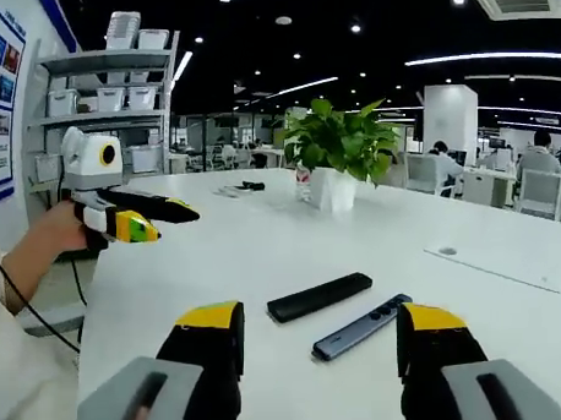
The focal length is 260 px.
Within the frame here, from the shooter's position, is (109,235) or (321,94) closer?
(109,235)

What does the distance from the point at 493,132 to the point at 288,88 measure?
205.23 inches

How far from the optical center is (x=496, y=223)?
581 millimetres

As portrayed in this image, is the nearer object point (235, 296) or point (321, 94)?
point (235, 296)

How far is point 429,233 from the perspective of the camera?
547mm

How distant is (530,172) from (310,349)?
2.523 metres

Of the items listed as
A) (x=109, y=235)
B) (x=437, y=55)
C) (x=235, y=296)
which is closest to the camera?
(x=109, y=235)

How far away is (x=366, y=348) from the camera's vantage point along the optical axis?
22.7 cm

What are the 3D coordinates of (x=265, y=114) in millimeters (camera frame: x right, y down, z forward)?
(-394, -2221, 5757)

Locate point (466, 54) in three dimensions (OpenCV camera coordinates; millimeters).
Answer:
(2988, -2556, 2844)

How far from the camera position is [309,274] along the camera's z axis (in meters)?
0.393

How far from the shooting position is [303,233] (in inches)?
22.76

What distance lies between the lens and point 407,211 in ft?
2.500

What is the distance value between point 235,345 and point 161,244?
0.477m

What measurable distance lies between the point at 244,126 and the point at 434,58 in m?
4.424

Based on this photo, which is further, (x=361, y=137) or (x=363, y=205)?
(x=363, y=205)

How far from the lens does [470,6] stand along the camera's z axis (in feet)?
5.534

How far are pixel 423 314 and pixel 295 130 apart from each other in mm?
710

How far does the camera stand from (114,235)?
0.221m

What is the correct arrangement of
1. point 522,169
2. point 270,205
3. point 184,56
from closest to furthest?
point 270,205 < point 522,169 < point 184,56

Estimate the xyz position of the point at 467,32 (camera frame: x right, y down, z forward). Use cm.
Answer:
(259.4, -253.8, 229.0)

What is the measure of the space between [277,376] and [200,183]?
122.2 cm

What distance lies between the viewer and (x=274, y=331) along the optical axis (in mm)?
264
